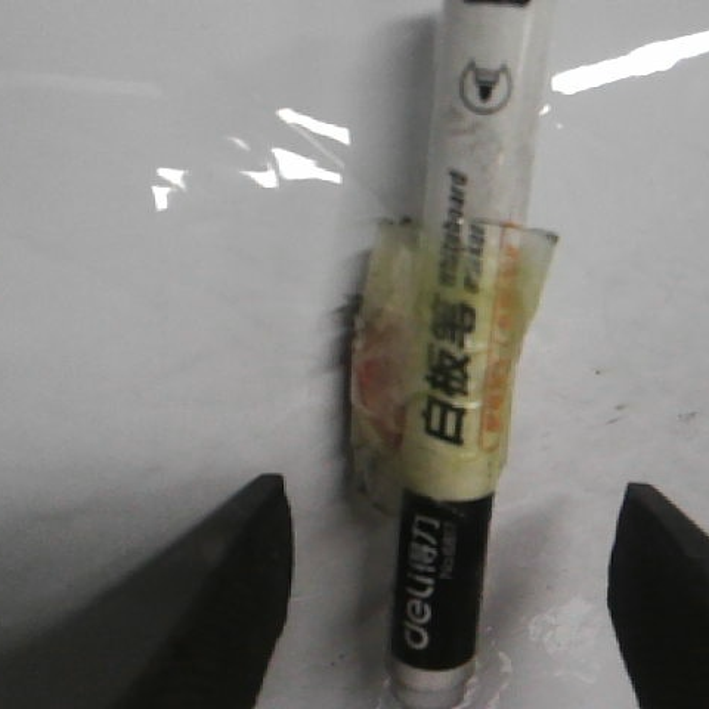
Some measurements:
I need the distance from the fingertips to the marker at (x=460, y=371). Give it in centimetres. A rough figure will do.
About 4 cm
